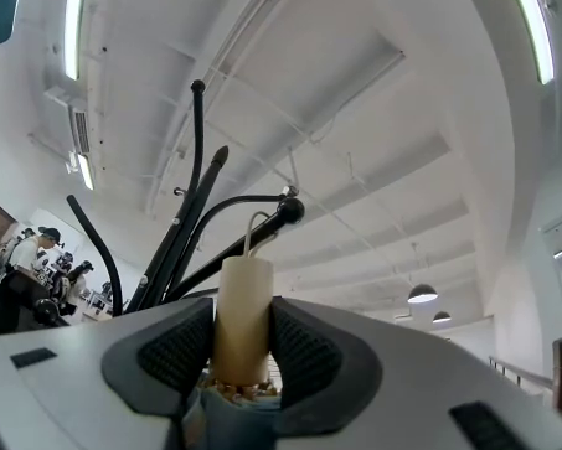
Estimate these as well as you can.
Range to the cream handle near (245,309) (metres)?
The depth is 0.100 metres.
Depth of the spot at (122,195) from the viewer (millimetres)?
About 3537 millimetres from the camera.
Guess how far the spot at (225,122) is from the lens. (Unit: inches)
Roughly 84.8 inches.
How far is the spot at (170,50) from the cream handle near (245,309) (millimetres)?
My estimate is 2494 millimetres.
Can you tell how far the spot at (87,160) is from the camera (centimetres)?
The depth is 194.7 centimetres.
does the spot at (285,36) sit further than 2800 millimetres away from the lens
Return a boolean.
false
